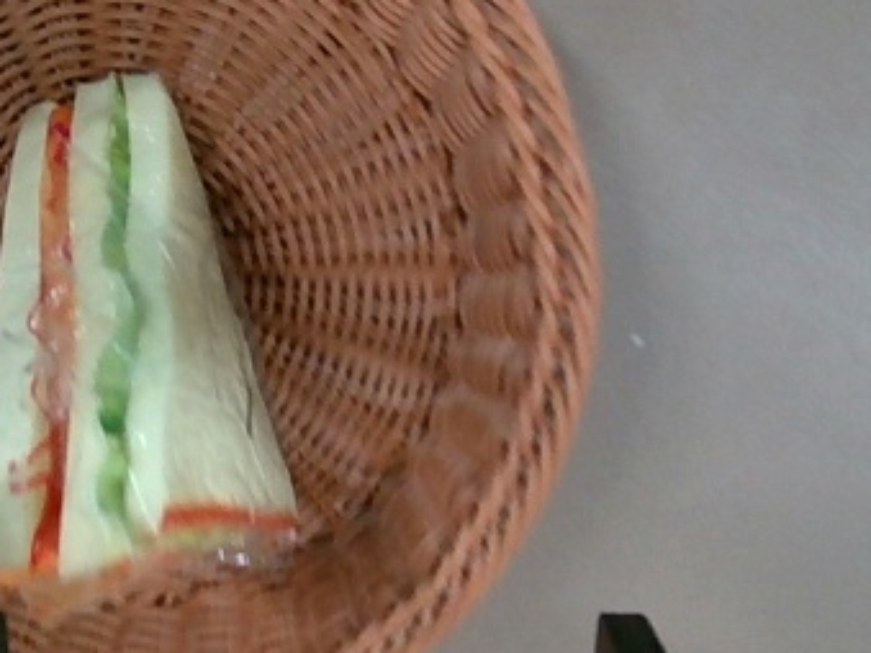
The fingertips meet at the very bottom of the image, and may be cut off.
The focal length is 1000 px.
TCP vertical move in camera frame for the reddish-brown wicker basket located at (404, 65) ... up
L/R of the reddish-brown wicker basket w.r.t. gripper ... right
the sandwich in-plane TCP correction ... 52 millimetres to the left; 30 millimetres up
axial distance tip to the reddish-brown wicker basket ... 154 millimetres
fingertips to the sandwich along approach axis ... 82 millimetres
